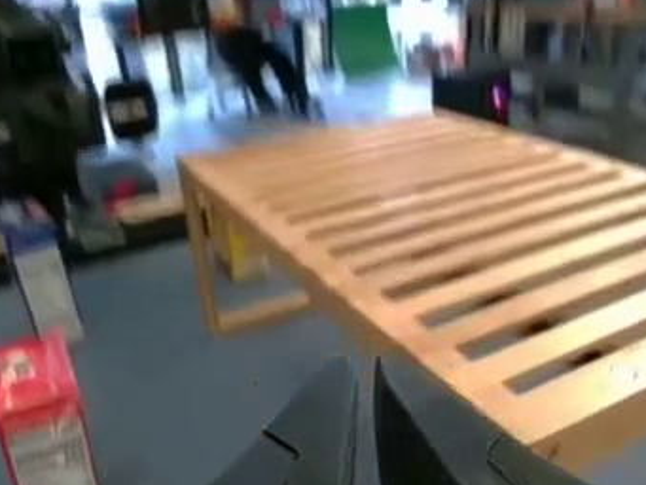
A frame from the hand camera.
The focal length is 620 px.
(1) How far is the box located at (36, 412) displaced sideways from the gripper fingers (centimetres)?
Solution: 14.1 centimetres to the left
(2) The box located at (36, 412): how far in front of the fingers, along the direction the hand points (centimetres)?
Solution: 14.9 centimetres
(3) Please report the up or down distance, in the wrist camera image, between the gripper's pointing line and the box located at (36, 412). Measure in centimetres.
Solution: 10.0 centimetres down
